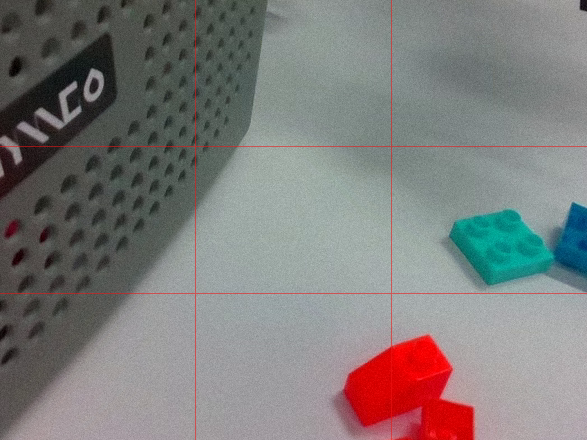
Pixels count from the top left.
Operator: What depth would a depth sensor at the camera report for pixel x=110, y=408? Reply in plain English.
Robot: Looks like 0.226 m.
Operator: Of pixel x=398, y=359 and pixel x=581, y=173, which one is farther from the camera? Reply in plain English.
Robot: pixel x=581, y=173
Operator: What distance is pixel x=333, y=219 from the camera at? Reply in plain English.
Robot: 0.306 m from the camera.
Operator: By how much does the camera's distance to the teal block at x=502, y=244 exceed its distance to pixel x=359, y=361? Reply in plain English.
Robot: I'd say 0.040 m.
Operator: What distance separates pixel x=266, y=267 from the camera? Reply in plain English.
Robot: It's roughly 0.280 m from the lens.
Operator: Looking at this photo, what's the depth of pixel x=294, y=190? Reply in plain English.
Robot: Pixel x=294, y=190 sits about 0.317 m away.
